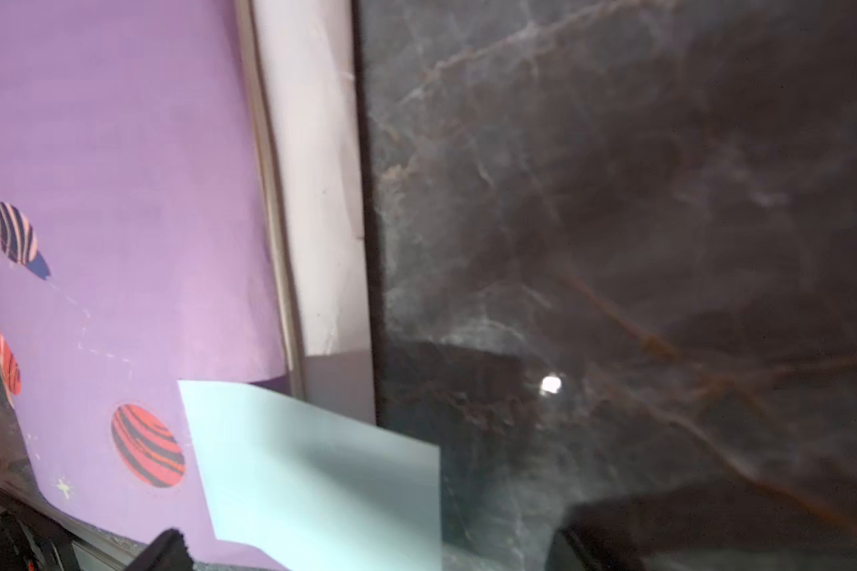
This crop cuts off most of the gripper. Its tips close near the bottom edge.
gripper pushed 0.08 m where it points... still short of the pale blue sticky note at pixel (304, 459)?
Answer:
No.
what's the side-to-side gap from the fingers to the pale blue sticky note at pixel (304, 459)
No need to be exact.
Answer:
0.02 m to the left.
